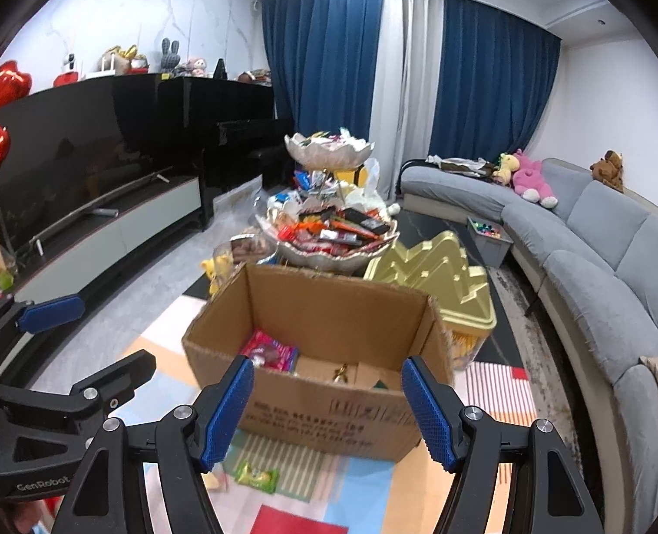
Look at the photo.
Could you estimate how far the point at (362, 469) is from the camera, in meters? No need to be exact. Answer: The point at (362, 469) sits about 0.24 meters away.
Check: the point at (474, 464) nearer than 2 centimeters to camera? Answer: no
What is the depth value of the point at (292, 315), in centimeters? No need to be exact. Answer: It's about 34 centimeters away.
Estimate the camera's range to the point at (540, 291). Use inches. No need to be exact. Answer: It's 39 inches away.
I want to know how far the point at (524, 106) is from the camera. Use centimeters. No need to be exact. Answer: That's 171 centimeters.
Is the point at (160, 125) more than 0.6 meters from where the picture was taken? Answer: yes
